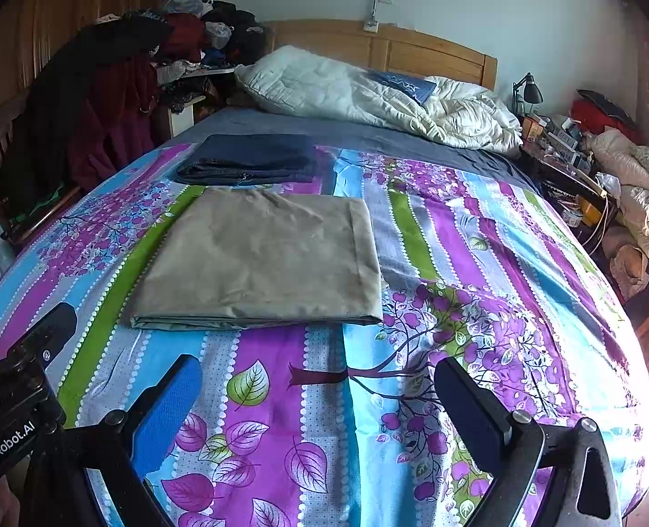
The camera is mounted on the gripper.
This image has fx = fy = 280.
What's the depth to pixel (288, 479)? Round it. Tell me briefly.

Measured from the camera, pixel (288, 479) is 18 cm away.

What is the distance between the camera and the khaki cotton pants near (262, 257)? Round it. Tell me briefly.

The khaki cotton pants near (262, 257) sits 36 cm from the camera.

Quick one: depth of the folded dark-blue garment near (248, 157)? Round it. Tell me briefly.

The folded dark-blue garment near (248, 157) is at a depth of 59 cm.

what depth is pixel (82, 281) at
Round it. Tell me briefly.

The camera sees pixel (82, 281) at a depth of 31 cm.

